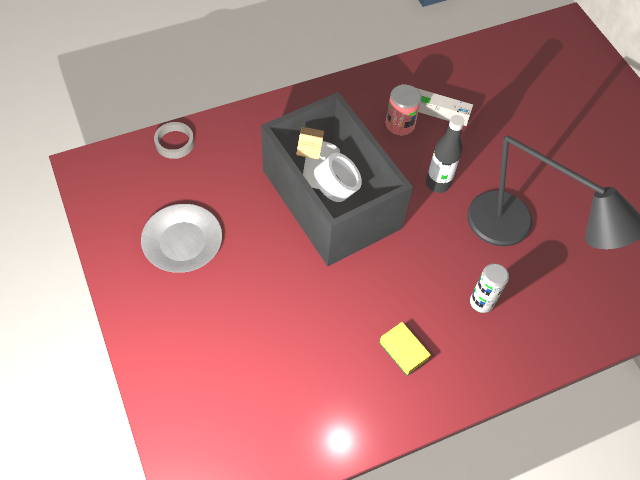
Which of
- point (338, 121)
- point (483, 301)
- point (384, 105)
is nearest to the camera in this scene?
point (483, 301)

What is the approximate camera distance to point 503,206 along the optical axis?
173.7cm

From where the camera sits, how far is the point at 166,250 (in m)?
1.658

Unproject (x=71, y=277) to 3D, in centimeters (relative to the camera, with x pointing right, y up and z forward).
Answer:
(-83.6, -12.6, 250.8)

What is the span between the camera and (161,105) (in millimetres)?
2902

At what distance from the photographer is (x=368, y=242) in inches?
65.90

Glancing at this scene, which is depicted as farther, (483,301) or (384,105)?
(384,105)

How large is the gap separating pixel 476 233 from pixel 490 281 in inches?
8.86

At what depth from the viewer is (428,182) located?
176.6 cm

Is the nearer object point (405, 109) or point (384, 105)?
point (405, 109)

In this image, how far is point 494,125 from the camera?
1883 millimetres

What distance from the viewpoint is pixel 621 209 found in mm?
1394

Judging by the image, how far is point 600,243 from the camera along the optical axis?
4.655ft

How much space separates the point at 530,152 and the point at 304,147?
478mm

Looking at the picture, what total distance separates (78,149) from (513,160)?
1.057 metres

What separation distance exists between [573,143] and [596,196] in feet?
1.614

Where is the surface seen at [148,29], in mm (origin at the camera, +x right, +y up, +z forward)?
(-714, 877, 3106)
